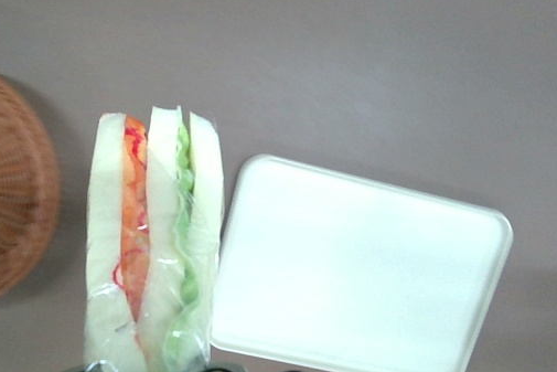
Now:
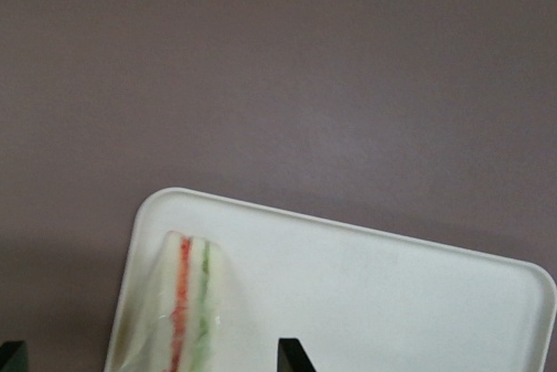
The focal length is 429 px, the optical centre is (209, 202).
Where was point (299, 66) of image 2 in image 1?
[356, 72]
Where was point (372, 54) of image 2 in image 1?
[407, 64]
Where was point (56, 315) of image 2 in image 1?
hidden
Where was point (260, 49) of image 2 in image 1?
[330, 58]
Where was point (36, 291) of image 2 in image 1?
hidden
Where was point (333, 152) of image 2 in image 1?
[374, 134]
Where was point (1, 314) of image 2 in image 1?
hidden
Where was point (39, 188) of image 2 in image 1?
hidden
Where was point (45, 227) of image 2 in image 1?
hidden
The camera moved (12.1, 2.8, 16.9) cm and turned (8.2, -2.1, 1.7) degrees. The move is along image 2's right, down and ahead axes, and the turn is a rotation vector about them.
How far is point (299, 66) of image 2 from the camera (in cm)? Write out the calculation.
In image 1: (356, 72)
Lens distortion: small
Corrected for the turn = (356, 72) rotated by (-8.2, 2.1, -1.7) degrees = (366, 131)
Shift in x = 366 − 299 = 67 px
Pixels from centre = 366 − 209 = 157 px
Depth = (focal length × move right − pixels from centre × move ahead) / shift = (429 × 12.1 − 157 × 16.9) / 67 = (5190.9 − 2653.3) / 67 = 2537.6 / 67 = 37.9 cm
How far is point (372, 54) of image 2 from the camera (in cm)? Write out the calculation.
In image 1: (407, 64)
Lens distortion: small
Corrected for the turn = (407, 64) rotated by (-8.2, 2.1, -1.7) degrees = (416, 122)
Shift in y = 122 − 54 = 68 px
Pixels from centre = 122 − 202 = -80 px
Depth = (focal length × move down − pixels from centre × move ahead) / shift = (429 × 2.8 − (-80) × 16.9) / 68 = (1201.2 − (-1352)) / 68 = 2553.2 / 68 = 37.5 cm
